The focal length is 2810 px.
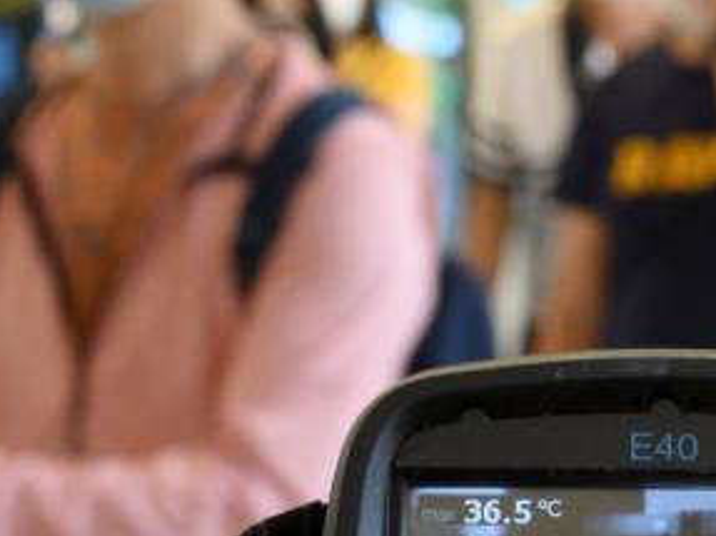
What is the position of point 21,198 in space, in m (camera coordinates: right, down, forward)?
(-0.28, -0.06, 2.33)

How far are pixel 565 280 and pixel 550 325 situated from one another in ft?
0.21

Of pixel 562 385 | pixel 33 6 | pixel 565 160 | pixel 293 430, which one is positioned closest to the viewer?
pixel 562 385

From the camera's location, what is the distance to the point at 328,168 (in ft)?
7.23

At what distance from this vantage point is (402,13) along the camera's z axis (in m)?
6.62

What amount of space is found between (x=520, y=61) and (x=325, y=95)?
11.1 ft

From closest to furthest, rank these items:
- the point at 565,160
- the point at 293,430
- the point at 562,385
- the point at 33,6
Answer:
the point at 562,385, the point at 293,430, the point at 565,160, the point at 33,6

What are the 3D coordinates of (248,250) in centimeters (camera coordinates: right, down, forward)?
(-9, -1, 221)

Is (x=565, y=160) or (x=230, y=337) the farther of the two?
(x=565, y=160)

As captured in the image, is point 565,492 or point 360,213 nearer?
point 565,492

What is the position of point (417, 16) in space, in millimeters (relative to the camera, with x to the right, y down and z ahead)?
(141, -595, 6642)

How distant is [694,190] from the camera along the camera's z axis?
11.7 ft

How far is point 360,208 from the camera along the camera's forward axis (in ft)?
7.22

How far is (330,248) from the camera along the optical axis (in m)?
2.18

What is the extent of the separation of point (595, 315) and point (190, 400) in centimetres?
151

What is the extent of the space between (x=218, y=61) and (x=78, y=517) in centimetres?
45

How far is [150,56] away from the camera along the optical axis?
7.86 feet

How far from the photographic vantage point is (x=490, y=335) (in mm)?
2330

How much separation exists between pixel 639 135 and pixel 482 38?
9.99 feet

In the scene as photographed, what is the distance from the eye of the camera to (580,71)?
5.58 meters

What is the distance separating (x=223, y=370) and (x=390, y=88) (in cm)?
404

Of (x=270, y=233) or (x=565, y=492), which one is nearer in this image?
(x=565, y=492)

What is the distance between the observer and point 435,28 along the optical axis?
665 centimetres
